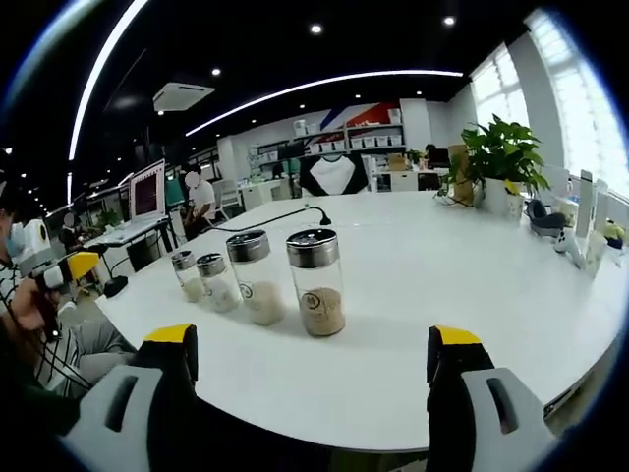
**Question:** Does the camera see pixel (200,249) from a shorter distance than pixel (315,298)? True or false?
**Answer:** False.

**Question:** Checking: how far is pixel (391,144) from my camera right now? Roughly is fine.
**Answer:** Around 14 feet.

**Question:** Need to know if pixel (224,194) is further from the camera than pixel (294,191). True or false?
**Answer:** False.

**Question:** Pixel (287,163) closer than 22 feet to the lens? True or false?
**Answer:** True.

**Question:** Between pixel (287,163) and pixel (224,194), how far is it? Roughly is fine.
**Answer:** Around 5 feet.

